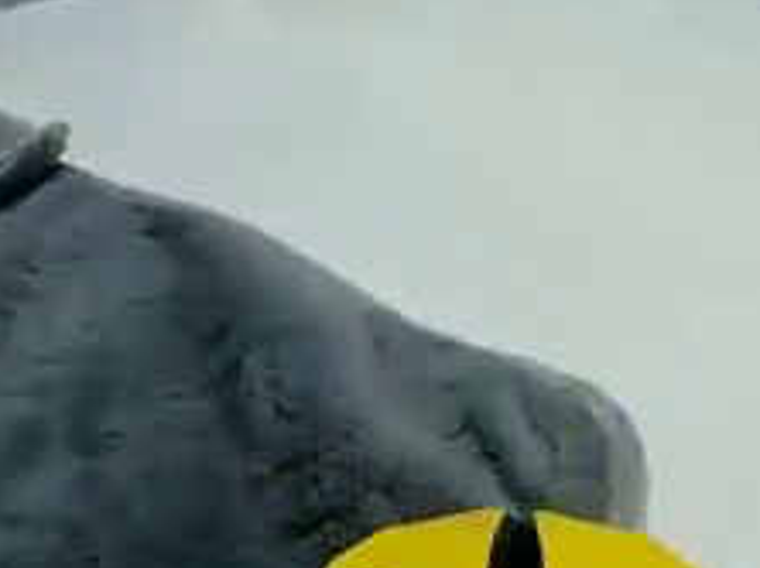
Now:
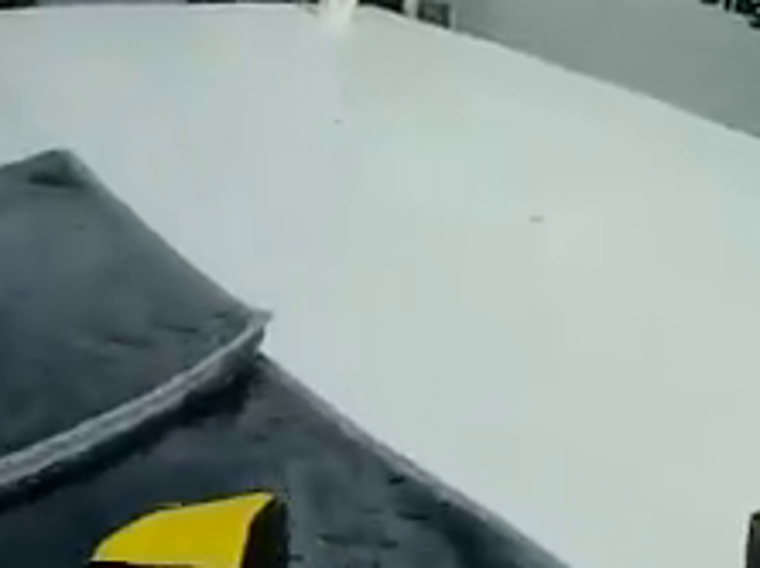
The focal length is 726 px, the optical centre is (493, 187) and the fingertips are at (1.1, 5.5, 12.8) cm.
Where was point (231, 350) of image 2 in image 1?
[21, 147]
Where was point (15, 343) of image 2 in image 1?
out of view
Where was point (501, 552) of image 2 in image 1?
[202, 232]
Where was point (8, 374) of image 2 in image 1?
out of view
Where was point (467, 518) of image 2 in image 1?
[184, 217]
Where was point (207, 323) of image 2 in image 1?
[24, 150]
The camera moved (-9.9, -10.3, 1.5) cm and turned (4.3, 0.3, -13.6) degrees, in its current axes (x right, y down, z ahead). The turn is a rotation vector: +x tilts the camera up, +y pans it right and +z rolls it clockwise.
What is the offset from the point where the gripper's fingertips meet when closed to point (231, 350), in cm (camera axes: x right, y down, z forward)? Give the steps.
Same point in image 1: (21, 147)
Lens distortion: too large to triangulate
Estimated depth ~ 24.6 cm
Right of the camera ~ -9.5 cm
Down from the camera ~ 5.9 cm
From the fingertips = (right, down, depth) - fingertips = (-9.5, 5.9, 24.6) - (1.1, 5.5, 12.8) = (-10.6, 0.4, 11.8) cm
Would closing now pinch that exact spot? no
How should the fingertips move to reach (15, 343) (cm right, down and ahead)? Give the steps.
Same point in image 1: out of view, so can't triangulate
Estimated depth ~ 23.0 cm
Right of the camera ~ -18.4 cm
Down from the camera ~ 6.0 cm
From the fingertips = (right, down, depth) - fingertips = (-18.4, 6.0, 23.0) - (1.1, 5.5, 12.8) = (-19.5, 0.5, 10.2) cm
Would closing now pinch that exact spot? no
